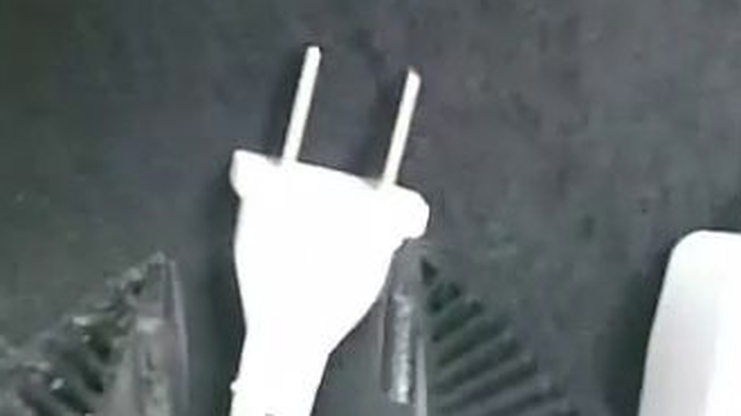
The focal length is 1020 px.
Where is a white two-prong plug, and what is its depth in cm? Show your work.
Location: (319, 234)
Edge pixels: (237, 257), (392, 260)
Span in pixels = √((392 − 237)² + (260 − 257)²) = 155 px
Real span ≈ 1.9 cm
Distance from the camera = focal length × real span / span in pixels = 1020 × 1.9 / 155 = 12.5 cm
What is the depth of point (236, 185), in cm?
12.6
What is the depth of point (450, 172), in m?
0.132
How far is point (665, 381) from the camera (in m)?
0.135
